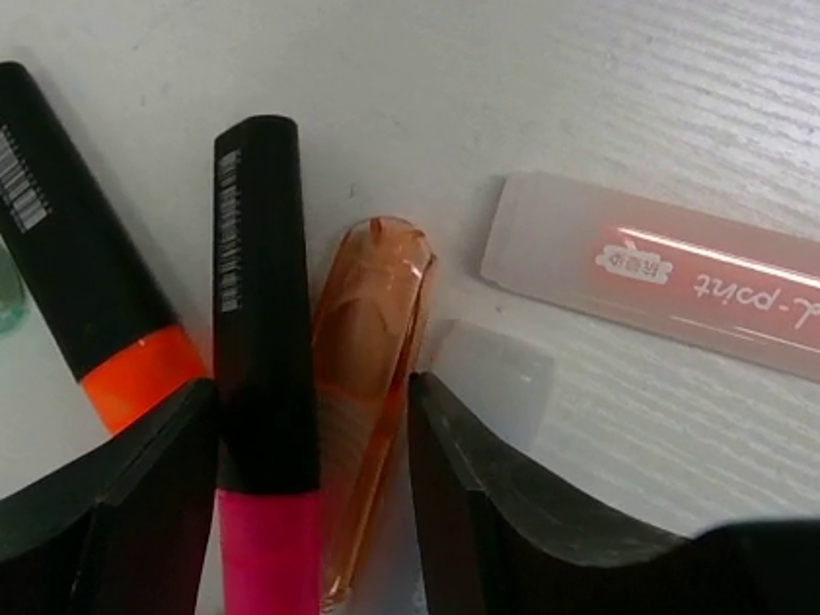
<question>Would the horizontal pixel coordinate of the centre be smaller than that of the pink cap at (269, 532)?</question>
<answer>No.</answer>
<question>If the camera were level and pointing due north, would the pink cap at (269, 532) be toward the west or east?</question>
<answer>West.</answer>
